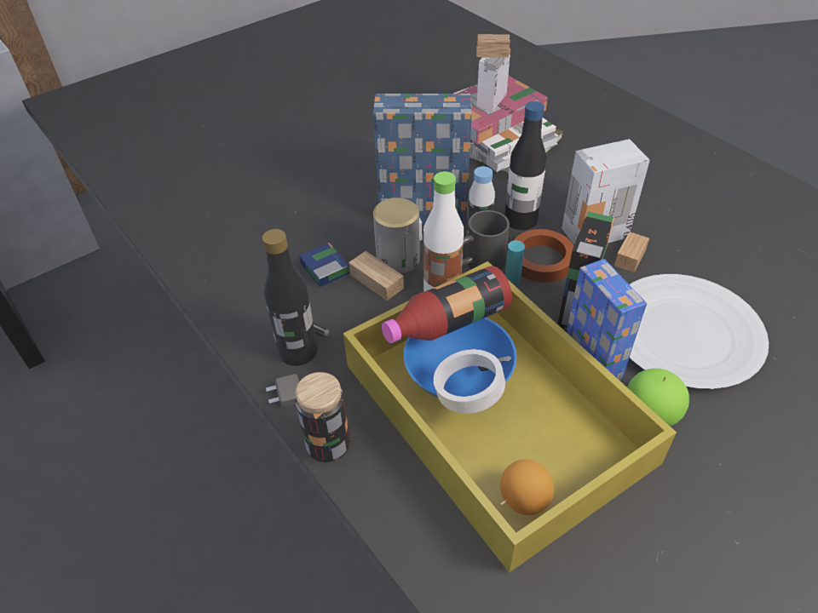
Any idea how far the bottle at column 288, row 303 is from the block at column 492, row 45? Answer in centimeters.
66.8 centimetres
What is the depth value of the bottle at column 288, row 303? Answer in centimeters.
96.5 centimetres
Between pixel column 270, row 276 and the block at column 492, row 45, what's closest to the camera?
Pixel column 270, row 276
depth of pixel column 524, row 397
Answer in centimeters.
101.2 centimetres
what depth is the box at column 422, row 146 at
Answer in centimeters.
115.9 centimetres
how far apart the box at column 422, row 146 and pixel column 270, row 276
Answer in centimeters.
36.9 centimetres
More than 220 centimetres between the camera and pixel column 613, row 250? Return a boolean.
False
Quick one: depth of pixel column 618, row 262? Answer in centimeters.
118.9 centimetres
